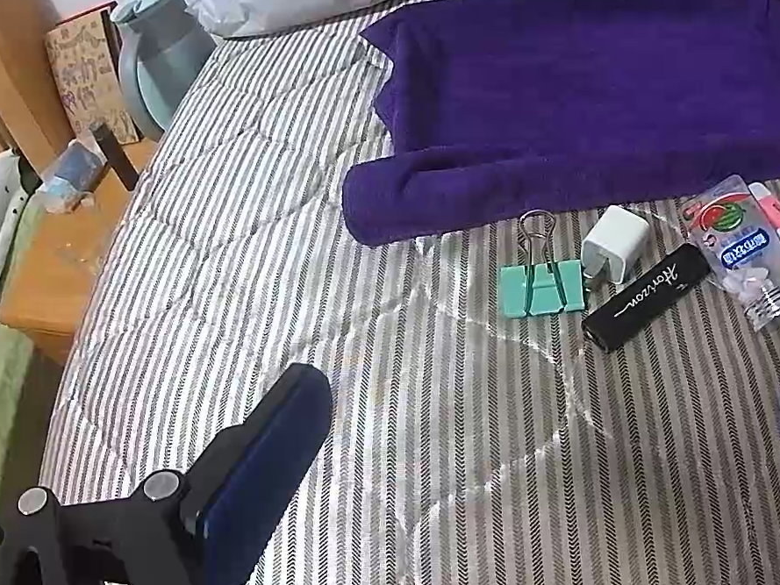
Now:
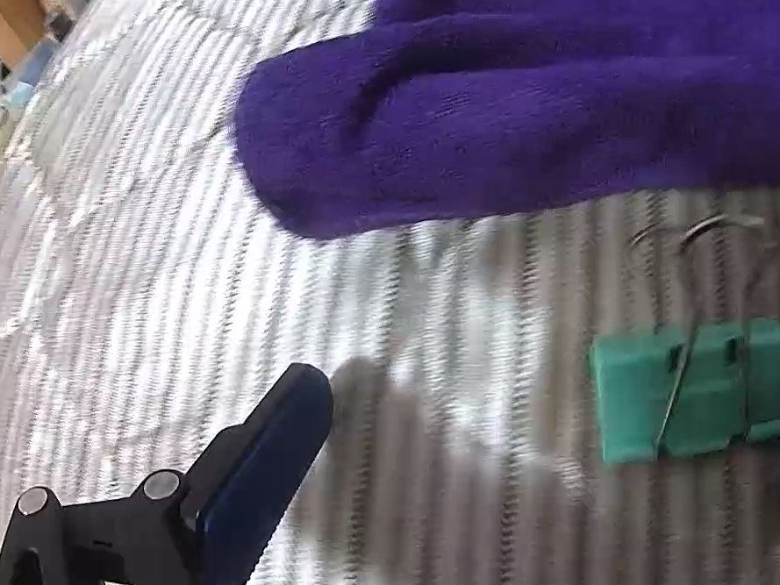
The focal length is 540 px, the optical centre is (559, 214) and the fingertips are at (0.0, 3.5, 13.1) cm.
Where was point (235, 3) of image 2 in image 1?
[296, 134]
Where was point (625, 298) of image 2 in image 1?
[507, 258]
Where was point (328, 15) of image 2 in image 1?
[357, 144]
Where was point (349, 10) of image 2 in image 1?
[369, 141]
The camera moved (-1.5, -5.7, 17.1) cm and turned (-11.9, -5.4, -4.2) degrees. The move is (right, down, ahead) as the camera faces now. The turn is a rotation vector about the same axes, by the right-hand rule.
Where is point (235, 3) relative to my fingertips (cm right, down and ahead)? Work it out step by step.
Match in image 1: (296, 134)
Lens distortion: too large to triangulate
Depth by eye ~ 18.6 cm
Right of the camera ~ -13.7 cm
Down from the camera ~ -9.0 cm
From the fingertips = (right, down, depth) - fingertips = (-13.7, -9.0, 18.6) - (0.0, 3.5, 13.1) = (-13.7, -12.5, 5.5) cm
Between the fingers? no
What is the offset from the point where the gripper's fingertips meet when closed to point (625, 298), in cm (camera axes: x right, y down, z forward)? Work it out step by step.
Match in image 1: (507, 258)
Lens distortion: small
Without the rotation = (507, 258) rotated by (11.9, 5.4, 4.2) degrees = (559, 143)
Parallax in y = 143 - 298 = -155 px
Pixels from centre = 143 - 214 = -71 px
Depth = (focal length * move down - pixels from centre * move ahead) / parallax = (540 * (-5.7) - (-71) * 17.1) / (-155) = (-3078 - (-1214.1)) / (-155) = -1863.9 / (-155) = 12.0 cm
Right of the camera = (x - centre x) * depth / focal length = (625 - 559) * 12.0 / 540 = 1.5 cm
Down from the camera = (y - centre y) * depth / focal length = (298 - 214) * 12.0 / 540 = 1.9 cm
From the fingertips = (right, down, depth) - fingertips = (1.5, 1.9, 12.0) - (0.0, 3.5, 13.1) = (1.5, -1.6, -1.1) cm
Between the fingers? maybe
